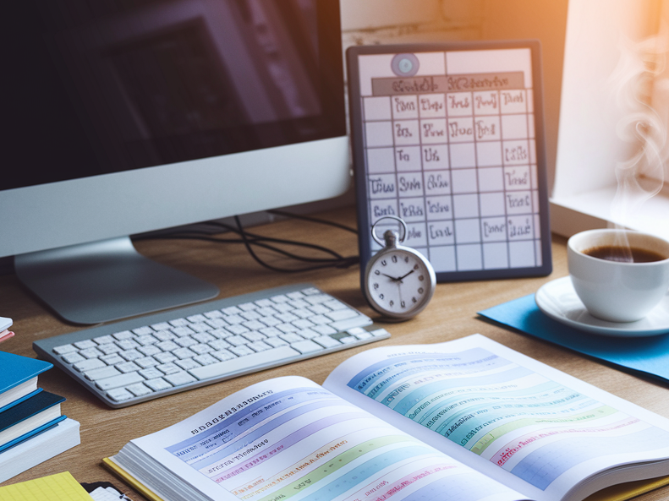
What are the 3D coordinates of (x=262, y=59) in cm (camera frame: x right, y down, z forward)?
(-9, -25, 113)

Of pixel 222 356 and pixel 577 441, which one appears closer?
pixel 577 441

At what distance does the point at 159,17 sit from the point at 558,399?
0.64 meters

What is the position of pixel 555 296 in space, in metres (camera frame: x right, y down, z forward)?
(0.28, 0.06, 1.09)

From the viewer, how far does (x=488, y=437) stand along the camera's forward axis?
2.41 feet

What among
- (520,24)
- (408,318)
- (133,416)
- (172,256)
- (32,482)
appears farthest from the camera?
(520,24)

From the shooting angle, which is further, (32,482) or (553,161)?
(553,161)

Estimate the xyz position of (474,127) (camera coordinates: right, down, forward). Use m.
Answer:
(0.20, -0.17, 1.20)

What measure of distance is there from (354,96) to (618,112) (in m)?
0.61

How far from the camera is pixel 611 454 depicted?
2.29ft

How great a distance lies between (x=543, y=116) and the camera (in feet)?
3.93

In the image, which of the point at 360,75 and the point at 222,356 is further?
the point at 360,75

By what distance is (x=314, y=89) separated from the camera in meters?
1.18

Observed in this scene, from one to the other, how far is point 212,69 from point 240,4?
9 cm

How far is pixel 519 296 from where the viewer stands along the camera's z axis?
1130 mm

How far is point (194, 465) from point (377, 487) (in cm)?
16

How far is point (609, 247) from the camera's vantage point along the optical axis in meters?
1.05

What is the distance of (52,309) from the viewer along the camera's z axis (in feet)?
3.49

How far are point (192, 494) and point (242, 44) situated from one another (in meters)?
0.63

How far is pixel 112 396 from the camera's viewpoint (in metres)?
0.84

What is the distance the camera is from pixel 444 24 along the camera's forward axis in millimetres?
1595

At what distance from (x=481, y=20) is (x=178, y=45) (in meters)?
0.76

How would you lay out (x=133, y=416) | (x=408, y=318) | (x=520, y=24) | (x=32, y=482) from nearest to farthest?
(x=32, y=482), (x=133, y=416), (x=408, y=318), (x=520, y=24)
